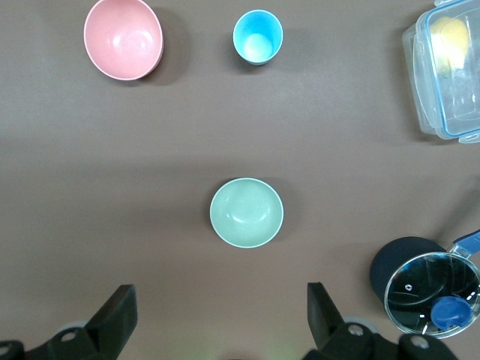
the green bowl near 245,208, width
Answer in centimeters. roughly 13.9 centimeters
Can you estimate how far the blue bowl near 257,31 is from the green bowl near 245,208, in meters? Just about 0.327 meters.
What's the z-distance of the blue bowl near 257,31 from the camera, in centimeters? Close to 51.0 centimeters.
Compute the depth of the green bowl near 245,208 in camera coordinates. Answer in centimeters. Close to 58.3 centimeters.
